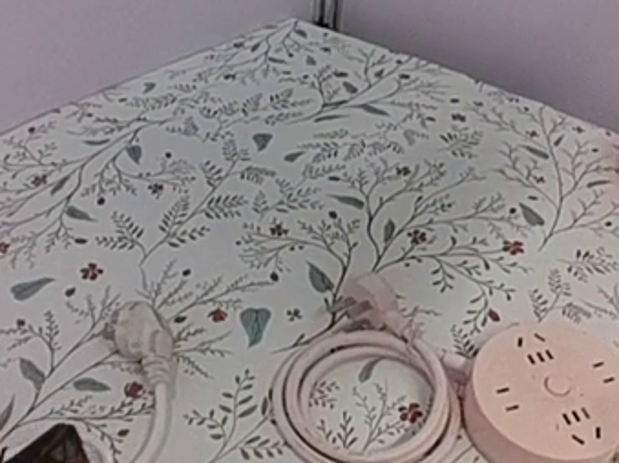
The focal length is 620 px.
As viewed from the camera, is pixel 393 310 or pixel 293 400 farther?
pixel 393 310

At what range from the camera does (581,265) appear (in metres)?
0.45

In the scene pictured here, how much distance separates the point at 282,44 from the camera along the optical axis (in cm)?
75.8

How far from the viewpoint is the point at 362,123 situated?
1.998 ft

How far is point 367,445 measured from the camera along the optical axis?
331 millimetres

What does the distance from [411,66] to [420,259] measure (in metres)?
0.35

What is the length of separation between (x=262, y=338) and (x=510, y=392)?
15.5 centimetres

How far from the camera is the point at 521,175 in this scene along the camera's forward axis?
544 millimetres

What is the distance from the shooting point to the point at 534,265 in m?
0.45

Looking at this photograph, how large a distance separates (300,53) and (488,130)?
10.16 inches

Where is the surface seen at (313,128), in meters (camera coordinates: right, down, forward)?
(0.003, -0.100, 0.596)

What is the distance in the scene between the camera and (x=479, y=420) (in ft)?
1.05

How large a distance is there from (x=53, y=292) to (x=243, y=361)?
14.4cm

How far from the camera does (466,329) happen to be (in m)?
0.40

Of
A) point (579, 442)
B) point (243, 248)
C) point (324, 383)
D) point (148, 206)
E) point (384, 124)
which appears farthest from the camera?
point (384, 124)

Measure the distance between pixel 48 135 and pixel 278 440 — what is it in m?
0.39

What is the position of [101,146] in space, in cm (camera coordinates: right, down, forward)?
(-19.3, -7.5, 55.2)

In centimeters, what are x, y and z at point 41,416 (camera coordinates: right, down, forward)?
(-15.5, 11.0, 32.9)

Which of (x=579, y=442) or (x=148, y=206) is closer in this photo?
(x=579, y=442)

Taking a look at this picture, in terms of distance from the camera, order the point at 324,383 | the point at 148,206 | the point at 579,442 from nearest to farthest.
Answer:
the point at 579,442 < the point at 324,383 < the point at 148,206

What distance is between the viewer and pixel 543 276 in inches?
17.39

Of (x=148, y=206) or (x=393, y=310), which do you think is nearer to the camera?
(x=393, y=310)

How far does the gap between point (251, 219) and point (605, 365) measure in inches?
10.95
